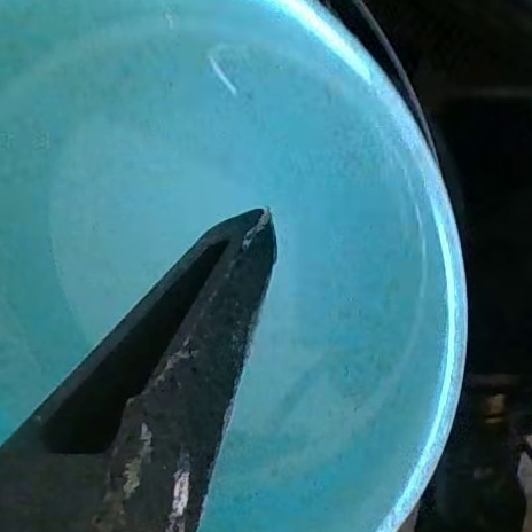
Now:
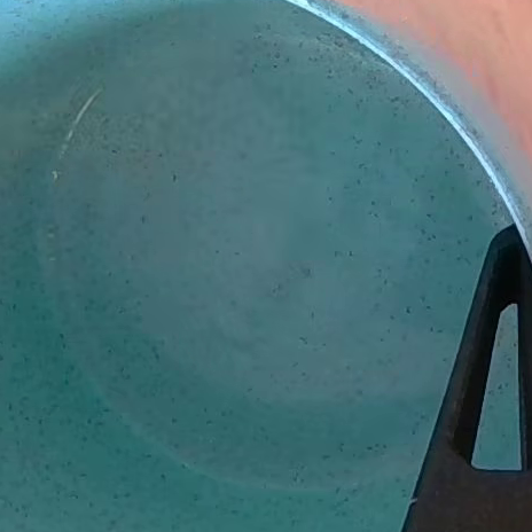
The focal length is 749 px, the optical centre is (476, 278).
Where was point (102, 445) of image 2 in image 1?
out of view
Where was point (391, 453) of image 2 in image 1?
out of view
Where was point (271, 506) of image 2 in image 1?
out of view
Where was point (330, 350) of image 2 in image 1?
out of view
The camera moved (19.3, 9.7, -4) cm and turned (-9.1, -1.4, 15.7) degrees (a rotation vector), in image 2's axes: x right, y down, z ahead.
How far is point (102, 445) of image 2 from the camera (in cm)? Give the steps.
Match in image 1: out of view, so can't triangulate
Depth ≈ 20.4 cm
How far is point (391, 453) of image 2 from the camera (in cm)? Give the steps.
Match in image 1: out of view, so can't triangulate
Depth ≈ 21.1 cm
